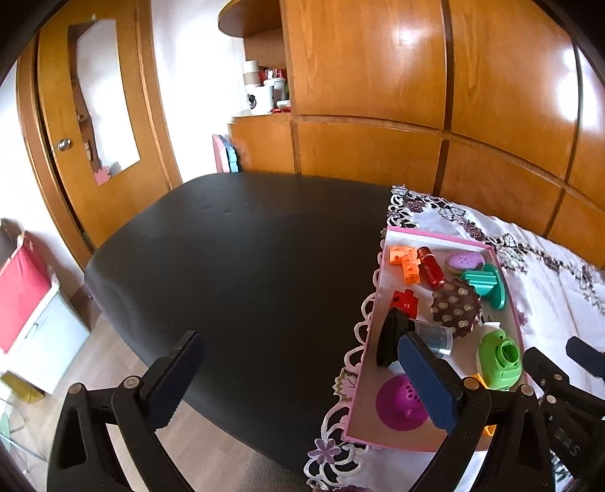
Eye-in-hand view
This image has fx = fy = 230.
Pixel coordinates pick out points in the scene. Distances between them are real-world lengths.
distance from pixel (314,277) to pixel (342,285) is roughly 40 mm
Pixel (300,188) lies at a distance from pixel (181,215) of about 298 mm.
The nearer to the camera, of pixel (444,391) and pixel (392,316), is pixel (444,391).
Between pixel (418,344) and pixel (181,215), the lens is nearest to pixel (418,344).
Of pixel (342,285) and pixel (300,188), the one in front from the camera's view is pixel (342,285).
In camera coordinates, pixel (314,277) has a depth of 312 mm.
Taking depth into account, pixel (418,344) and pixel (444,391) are 32 mm apart.
